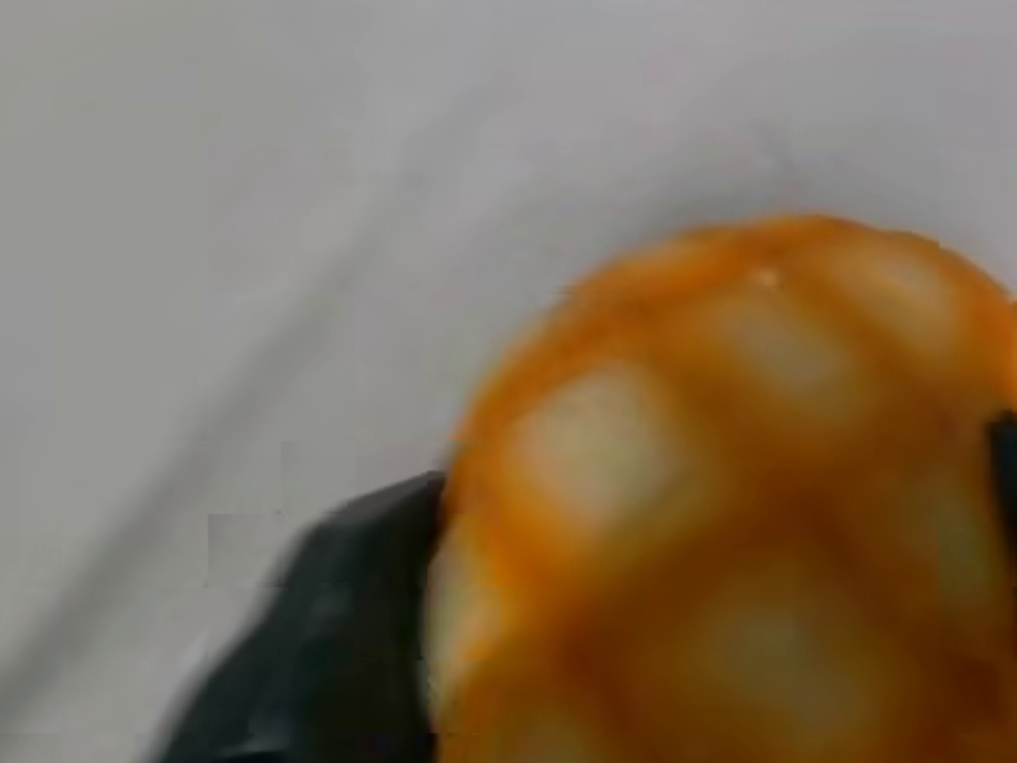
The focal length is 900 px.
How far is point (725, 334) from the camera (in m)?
0.089
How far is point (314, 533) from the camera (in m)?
0.082
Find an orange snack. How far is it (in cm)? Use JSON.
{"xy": [734, 679], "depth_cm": 7.3}
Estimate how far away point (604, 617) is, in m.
0.075
